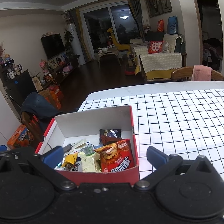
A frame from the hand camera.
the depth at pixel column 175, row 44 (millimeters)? Maybe 1754mm.
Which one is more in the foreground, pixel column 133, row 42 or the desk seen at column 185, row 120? I'd say the desk seen at column 185, row 120.
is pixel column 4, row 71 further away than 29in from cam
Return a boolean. True
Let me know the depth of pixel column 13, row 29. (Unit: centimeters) Roughly 171.1cm from the viewpoint.
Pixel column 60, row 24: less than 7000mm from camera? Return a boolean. True
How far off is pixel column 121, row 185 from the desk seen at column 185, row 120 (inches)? 18.6in
